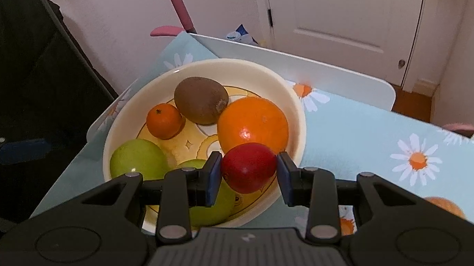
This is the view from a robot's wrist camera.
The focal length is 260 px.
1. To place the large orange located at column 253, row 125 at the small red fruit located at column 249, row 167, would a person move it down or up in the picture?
Down.
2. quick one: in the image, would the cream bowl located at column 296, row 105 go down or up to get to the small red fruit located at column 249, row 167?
Down.
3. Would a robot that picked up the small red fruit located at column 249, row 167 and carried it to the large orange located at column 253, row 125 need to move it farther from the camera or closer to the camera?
Farther.
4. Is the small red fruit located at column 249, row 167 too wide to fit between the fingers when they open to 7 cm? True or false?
False.
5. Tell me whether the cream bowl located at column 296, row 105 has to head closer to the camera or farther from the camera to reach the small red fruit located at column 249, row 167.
Closer.
